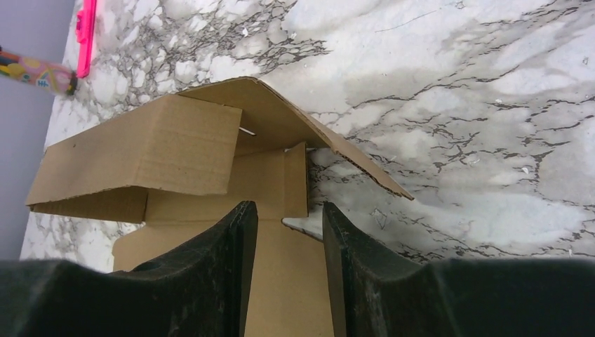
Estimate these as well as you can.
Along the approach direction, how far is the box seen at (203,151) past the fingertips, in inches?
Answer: Around 0.6 in forward.
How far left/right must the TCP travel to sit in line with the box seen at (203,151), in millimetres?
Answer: 39 mm to the left to line up with the box seen at (203,151).
